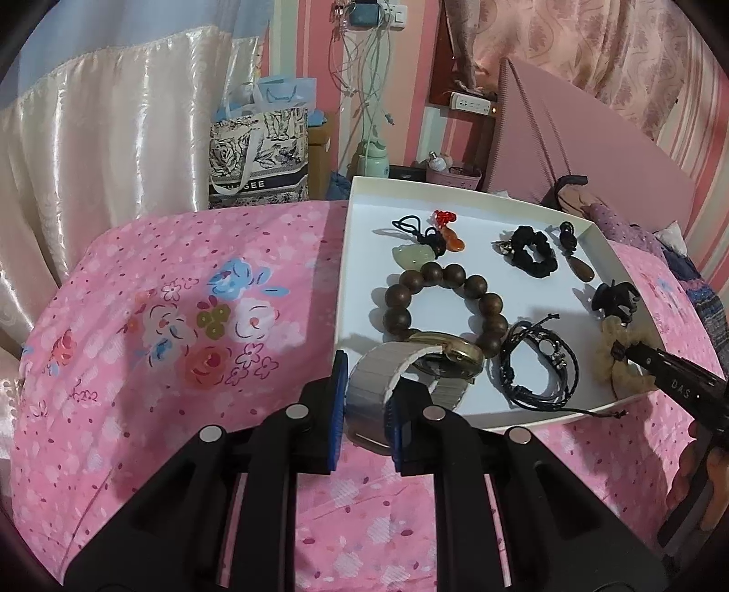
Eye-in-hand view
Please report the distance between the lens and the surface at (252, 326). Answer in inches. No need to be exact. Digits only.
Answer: 7
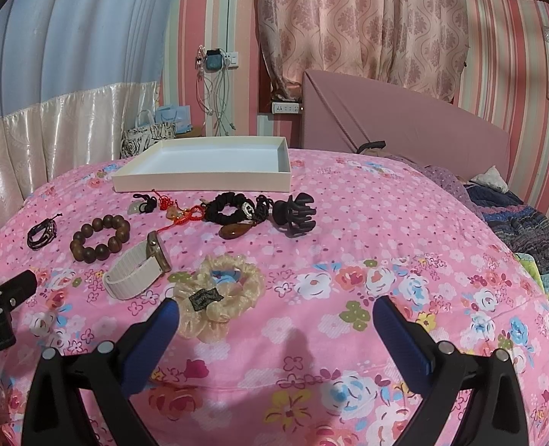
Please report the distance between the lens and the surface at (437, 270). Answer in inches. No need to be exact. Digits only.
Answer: 9
